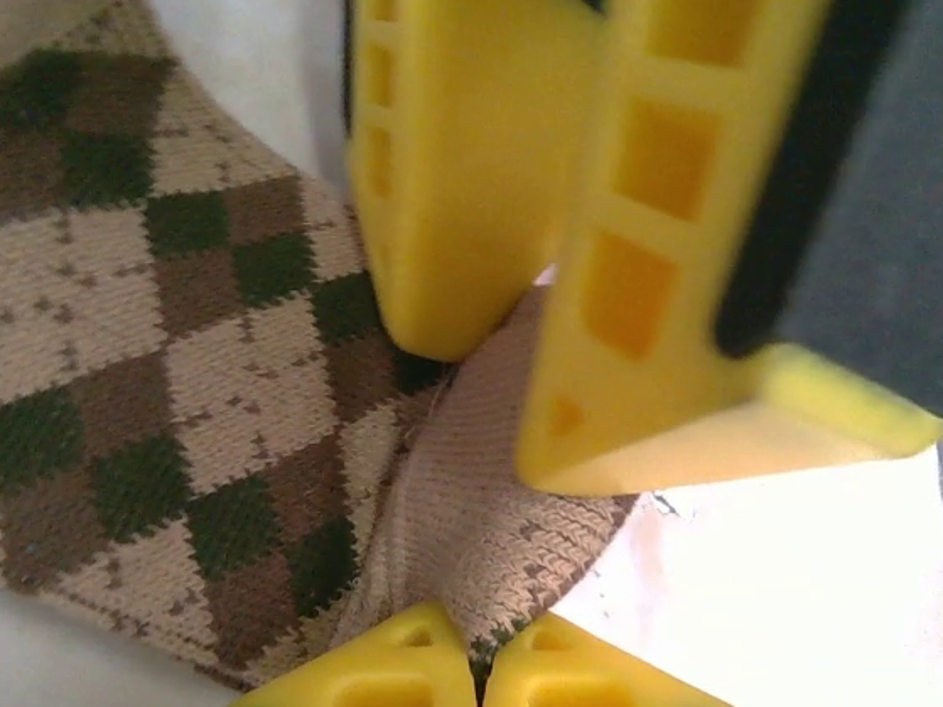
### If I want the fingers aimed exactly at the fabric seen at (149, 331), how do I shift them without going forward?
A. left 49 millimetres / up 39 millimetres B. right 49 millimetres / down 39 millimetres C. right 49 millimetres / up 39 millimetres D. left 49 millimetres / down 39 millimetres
A

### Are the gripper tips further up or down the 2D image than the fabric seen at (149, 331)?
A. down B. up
A

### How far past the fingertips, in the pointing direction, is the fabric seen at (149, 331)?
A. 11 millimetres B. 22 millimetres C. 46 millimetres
B

